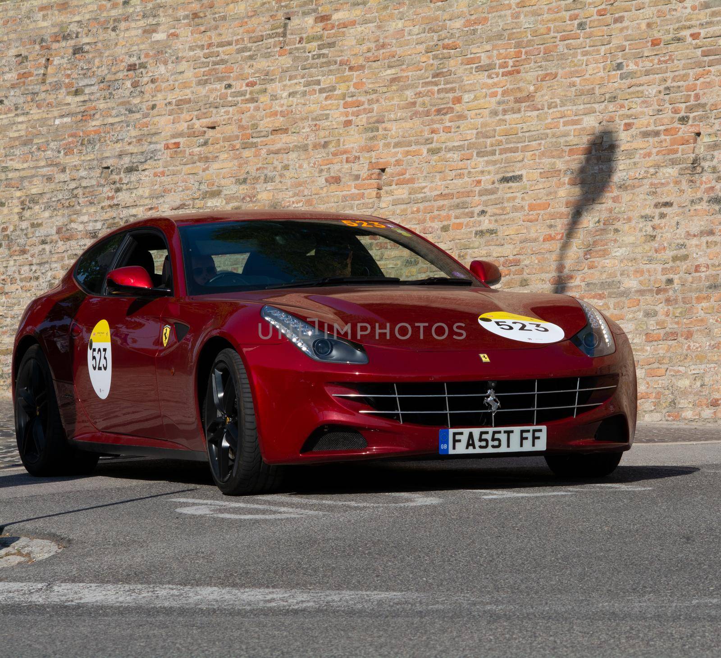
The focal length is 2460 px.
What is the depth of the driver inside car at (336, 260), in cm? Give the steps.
Endpoints: (314, 255), (352, 255)
Physical size ≈ 20.3 cm
Apparent size = 352 - 314 = 38 px
Distance = focal length · physical size / apparent size = 2460 · 20.3 / 38 = 1314.2 cm
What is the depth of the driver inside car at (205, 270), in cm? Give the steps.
Endpoints: (203, 255), (203, 285)
Physical size ≈ 15.5 cm
Apparent size = 285 - 255 = 30 px
Distance = focal length · physical size / apparent size = 2460 · 15.5 / 30 = 1271.0 cm
